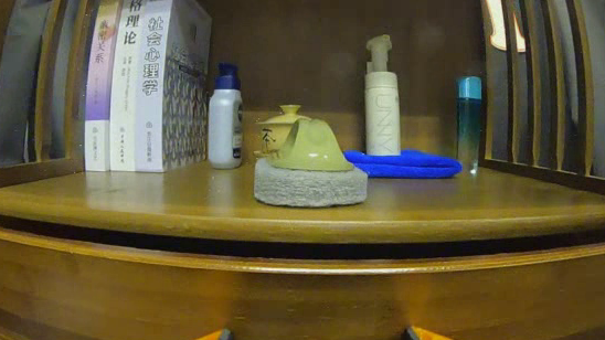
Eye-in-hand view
**Question:** Where along the depth axis is the pump bottle seen at (381, 102), counting from the camera? I need it in cm. Format: JSON
**Answer:** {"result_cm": 44.8}

**Question:** distance from the spot at pixel (285, 63) to the pump bottle seen at (381, 102)? I need it in cm. Format: JSON
**Answer:** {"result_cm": 17.6}

**Question:** How much farther from the viewer is the spot at pixel (285, 63) than the small white bottle seen at (225, 117)? I need it in cm. Format: JSON
**Answer:** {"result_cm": 11.9}

**Question:** For the spot at pixel (401, 49) and the spot at pixel (163, 136), which is farther from the camera? Format: JSON
**Answer:** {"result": "spot at pixel (401, 49)"}

**Question:** depth from camera for the spot at pixel (436, 325)
I need it in cm. Format: JSON
**Answer:** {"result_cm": 13.6}

**Question:** Depth to the spot at pixel (511, 171), please. I need it in cm. Format: JSON
**Answer:** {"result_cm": 42.2}

**Question:** I'd like the distance from the camera to the spot at pixel (304, 215). I need it in cm. Format: JSON
**Answer:** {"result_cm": 20.0}

